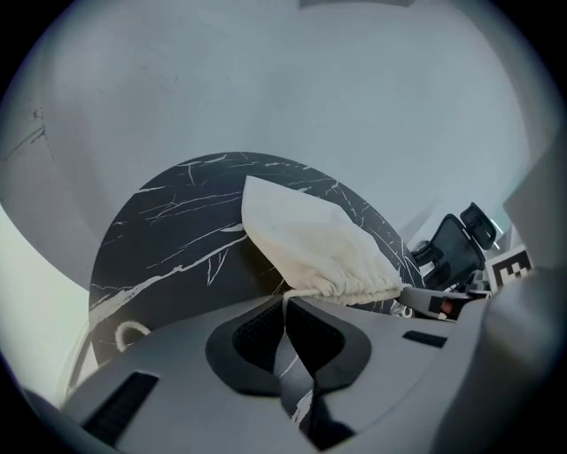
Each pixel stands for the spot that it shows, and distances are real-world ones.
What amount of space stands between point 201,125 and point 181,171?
276 millimetres

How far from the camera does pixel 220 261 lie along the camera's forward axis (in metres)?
0.151

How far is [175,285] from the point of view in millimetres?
112

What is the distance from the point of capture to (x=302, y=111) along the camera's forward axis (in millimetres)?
634

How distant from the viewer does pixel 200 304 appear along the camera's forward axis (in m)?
0.112

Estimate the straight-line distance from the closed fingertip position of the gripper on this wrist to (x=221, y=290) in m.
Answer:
0.079

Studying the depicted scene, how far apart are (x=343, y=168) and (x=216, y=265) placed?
936 mm

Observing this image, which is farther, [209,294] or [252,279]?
[252,279]

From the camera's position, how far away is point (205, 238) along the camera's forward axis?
162 mm

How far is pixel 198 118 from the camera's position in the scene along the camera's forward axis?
323 millimetres

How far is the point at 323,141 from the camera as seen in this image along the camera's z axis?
0.727m

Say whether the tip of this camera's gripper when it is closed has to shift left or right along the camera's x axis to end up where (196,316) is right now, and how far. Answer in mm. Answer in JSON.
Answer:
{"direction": "left", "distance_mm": 94}

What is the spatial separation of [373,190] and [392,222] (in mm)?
392

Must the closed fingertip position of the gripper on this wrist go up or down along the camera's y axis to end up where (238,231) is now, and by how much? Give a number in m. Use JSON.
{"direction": "up", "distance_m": 0.048}

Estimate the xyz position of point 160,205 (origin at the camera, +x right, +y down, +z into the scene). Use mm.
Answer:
(-188, -35, 163)

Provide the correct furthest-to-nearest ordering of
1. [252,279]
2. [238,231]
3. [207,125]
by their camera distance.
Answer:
[207,125], [238,231], [252,279]

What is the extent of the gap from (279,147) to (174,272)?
897 millimetres

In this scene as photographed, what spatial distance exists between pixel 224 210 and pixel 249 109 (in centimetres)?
73.6

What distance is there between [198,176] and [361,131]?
901 millimetres

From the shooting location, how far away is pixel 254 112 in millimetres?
655

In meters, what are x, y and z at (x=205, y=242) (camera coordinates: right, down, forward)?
(-0.099, 0.019, 0.159)

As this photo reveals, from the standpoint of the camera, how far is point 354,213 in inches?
15.67

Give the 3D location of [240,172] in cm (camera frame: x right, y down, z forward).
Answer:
(-10.3, -13.7, 30.6)

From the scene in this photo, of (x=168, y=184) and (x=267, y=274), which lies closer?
(x=267, y=274)

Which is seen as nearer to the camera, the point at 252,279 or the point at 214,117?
the point at 252,279

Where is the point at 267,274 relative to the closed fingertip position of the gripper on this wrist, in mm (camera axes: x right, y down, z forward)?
(-28, 5, 53)

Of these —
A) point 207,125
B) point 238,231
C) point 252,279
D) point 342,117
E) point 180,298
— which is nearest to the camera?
point 180,298
